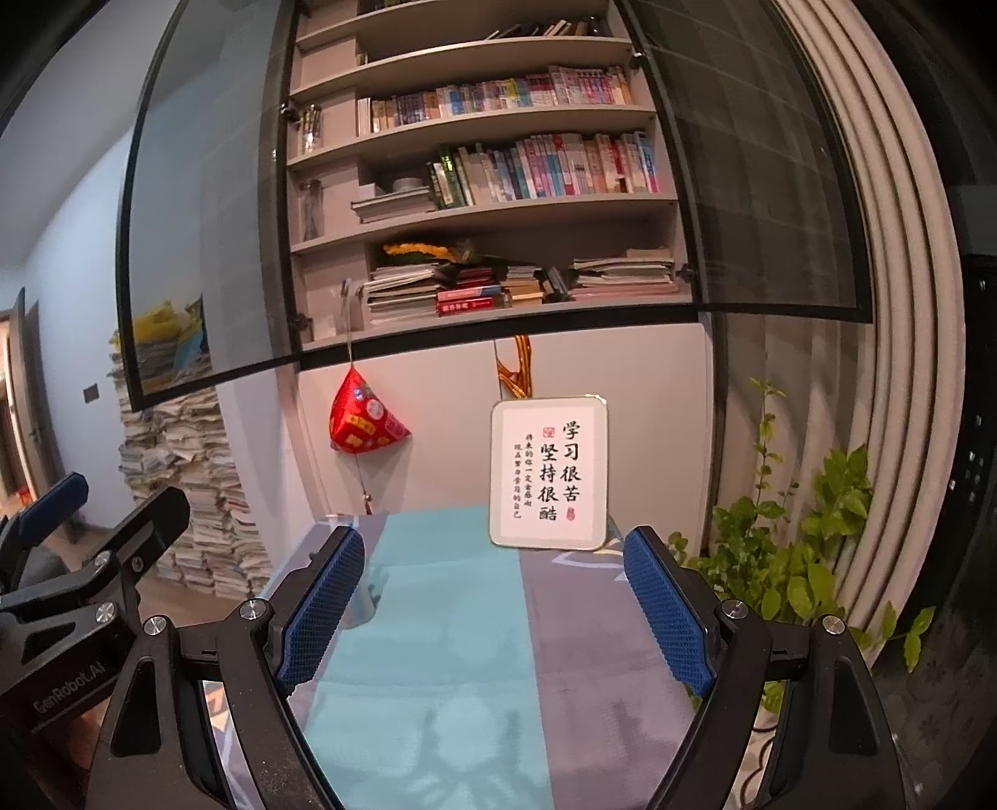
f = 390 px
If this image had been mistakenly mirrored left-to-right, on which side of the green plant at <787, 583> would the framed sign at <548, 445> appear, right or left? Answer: Right.
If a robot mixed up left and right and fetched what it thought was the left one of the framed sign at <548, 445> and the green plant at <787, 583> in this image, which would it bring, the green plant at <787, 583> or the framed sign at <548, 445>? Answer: The green plant.
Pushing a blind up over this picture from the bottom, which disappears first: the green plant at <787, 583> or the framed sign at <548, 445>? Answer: The green plant.
